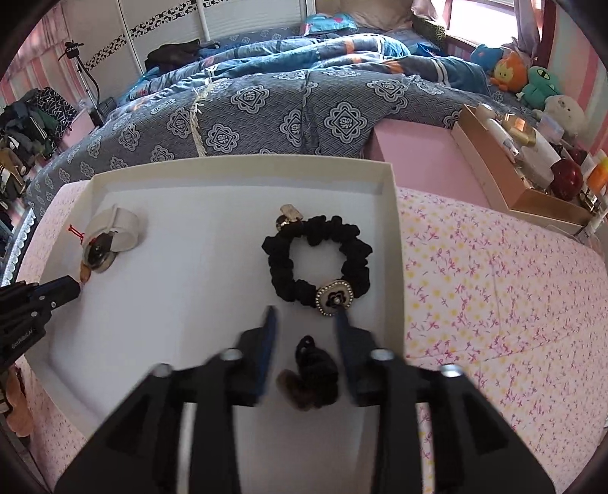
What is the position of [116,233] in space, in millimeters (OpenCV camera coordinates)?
(-172, -15, 164)

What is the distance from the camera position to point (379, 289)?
13.9 centimetres

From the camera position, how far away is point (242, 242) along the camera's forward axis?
16.4cm

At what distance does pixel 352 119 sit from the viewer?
0.39 metres

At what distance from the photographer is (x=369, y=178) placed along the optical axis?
16.4cm

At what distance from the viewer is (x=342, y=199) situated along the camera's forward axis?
0.18m

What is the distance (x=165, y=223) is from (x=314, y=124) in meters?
0.36

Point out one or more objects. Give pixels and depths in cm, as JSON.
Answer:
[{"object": "black scrunchie", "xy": [315, 262], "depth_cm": 15.2}, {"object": "flower charm", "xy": [336, 298], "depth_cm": 12.8}, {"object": "bed", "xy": [266, 95], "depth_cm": 38.5}, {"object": "brown tuft", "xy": [314, 378], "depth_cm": 9.6}, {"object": "shallow white tray", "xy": [243, 171], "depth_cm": 17.7}]

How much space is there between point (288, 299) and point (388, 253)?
0.220 ft

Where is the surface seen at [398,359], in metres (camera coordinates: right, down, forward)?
(0.033, 0.038, 0.071)

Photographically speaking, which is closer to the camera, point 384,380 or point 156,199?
point 384,380

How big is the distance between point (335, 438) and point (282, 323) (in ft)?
0.25

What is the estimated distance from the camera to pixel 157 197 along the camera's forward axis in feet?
0.64

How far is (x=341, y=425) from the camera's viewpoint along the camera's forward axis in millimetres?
102

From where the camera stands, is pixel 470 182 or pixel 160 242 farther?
pixel 470 182

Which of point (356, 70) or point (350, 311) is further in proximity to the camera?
point (356, 70)

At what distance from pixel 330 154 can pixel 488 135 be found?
1.027 ft

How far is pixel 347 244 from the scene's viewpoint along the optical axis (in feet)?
0.46
